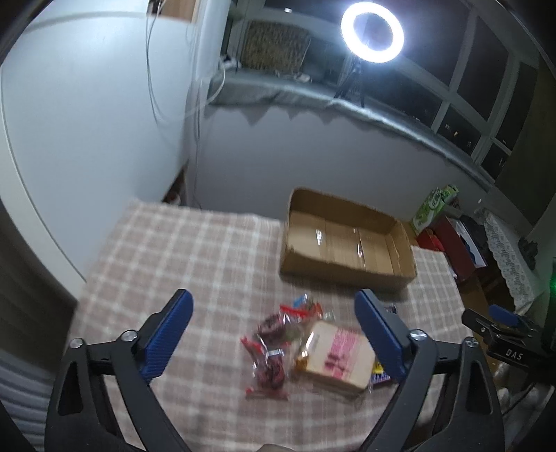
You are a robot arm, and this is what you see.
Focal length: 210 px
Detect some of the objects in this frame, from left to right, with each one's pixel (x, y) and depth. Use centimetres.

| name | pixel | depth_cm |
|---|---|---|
| red plastic snack packet | [269, 375] | 21.5 |
| red plastic snack packet | [272, 330] | 25.5 |
| red plastic snack packet | [315, 309] | 30.2 |
| open cardboard box | [327, 237] | 42.9 |
| packaged sliced bread | [342, 360] | 23.0 |
| green carton | [438, 198] | 79.6 |

